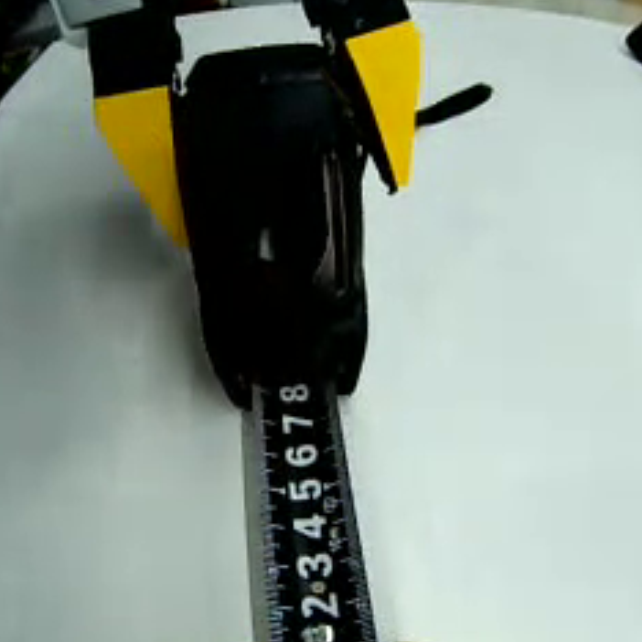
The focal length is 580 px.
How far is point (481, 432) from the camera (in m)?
0.160
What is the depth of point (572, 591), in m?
0.131
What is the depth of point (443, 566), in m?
0.137
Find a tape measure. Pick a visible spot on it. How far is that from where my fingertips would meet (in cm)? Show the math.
Where the fingertips would meet: pixel (348, 626), depth: about 12.5 cm
Tape measure: pixel (322, 640), depth: about 11.6 cm
Forward = object depth - fingertip depth = 11.6 - 12.5 = -0.9 cm
Right of the fingertips: about -0.6 cm
Down from the fingertips: about -0.1 cm
Distance = sqrt(forward^2 + right^2 + down^2) = sqrt((-0.9)^2 + (-0.6)^2 + (-0.1)^2) = 1.1 cm
